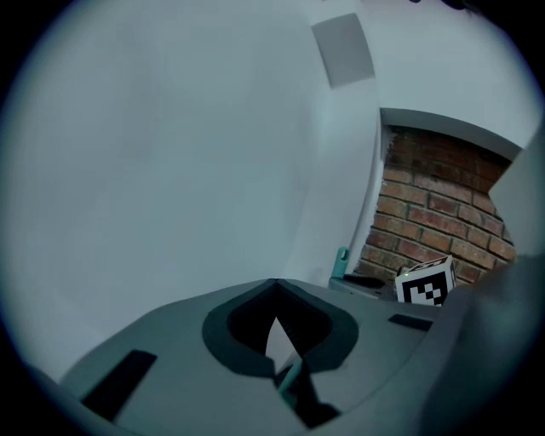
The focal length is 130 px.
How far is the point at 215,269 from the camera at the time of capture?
0.218 metres

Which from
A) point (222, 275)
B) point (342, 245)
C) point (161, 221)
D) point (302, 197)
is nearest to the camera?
point (161, 221)

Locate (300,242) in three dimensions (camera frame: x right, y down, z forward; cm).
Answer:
(7.7, 7.3, 36.2)

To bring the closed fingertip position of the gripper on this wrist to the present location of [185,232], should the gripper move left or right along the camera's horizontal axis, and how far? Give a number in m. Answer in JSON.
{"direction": "left", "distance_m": 0.135}

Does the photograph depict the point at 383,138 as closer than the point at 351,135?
No

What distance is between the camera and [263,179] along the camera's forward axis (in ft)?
0.769

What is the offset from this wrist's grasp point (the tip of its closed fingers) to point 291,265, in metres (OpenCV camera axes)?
(0.047, 0.092, 0.262)

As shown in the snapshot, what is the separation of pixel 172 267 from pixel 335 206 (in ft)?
1.163

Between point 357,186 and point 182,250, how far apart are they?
36.7 cm

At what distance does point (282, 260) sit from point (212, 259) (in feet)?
0.661

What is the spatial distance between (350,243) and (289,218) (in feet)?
0.523

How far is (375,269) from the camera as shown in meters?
0.363

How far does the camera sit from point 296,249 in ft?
1.206

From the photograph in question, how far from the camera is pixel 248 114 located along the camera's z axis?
17.1 centimetres

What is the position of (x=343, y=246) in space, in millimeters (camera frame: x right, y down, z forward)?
(168, 71, 281)

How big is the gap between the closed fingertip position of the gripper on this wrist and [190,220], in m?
0.146

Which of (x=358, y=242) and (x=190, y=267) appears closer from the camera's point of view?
(x=190, y=267)

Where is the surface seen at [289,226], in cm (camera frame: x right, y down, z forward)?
(4.4, 2.6, 33.4)

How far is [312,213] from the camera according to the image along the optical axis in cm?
34.4

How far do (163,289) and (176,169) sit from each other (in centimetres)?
18.6

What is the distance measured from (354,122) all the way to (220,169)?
13.77 inches

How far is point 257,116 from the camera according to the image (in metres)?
0.182

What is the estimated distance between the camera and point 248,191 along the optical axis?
0.724ft

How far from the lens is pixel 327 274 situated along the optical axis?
0.301 m

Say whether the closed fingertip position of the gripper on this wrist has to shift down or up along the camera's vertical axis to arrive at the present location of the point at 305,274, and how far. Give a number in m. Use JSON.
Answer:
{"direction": "down", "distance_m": 0.110}

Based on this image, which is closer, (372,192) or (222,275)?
(222,275)

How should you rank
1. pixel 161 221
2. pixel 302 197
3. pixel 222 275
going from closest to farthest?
1. pixel 161 221
2. pixel 222 275
3. pixel 302 197
